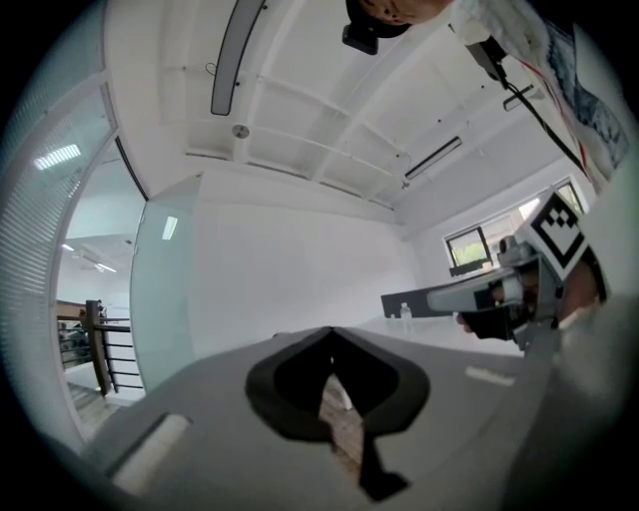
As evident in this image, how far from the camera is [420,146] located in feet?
7.31

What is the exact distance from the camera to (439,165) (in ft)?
8.38

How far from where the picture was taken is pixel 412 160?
8.067ft

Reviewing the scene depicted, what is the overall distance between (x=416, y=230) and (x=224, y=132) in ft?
14.16

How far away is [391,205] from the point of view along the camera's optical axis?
3.95 metres

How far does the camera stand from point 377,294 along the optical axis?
241.9 centimetres

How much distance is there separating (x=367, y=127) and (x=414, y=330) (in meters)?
2.54

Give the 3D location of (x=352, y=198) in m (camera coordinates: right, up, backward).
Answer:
(0.618, 1.191, -3.184)

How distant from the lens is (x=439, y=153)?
1728 millimetres

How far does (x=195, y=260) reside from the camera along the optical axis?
129.0 cm

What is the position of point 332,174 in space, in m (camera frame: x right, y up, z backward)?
(0.161, 1.556, -2.806)

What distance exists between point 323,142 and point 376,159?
1.08m

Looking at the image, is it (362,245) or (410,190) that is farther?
(410,190)

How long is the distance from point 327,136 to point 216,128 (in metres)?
1.69

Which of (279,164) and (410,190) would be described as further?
(410,190)

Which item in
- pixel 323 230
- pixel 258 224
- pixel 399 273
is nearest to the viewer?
pixel 258 224

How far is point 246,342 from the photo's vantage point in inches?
51.20

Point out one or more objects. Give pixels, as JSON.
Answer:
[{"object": "pale green glass door", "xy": [165, 290]}]
